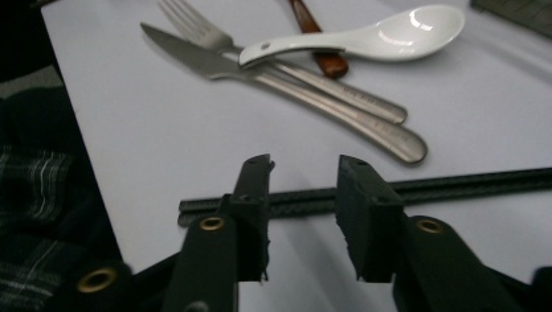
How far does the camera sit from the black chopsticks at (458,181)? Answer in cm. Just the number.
12.9

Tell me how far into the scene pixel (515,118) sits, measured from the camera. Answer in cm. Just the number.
14.5

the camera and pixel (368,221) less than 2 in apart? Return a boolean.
false

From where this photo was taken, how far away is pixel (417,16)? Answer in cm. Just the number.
17.6

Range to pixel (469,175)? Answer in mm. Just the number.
131

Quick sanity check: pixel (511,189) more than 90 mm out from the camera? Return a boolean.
true

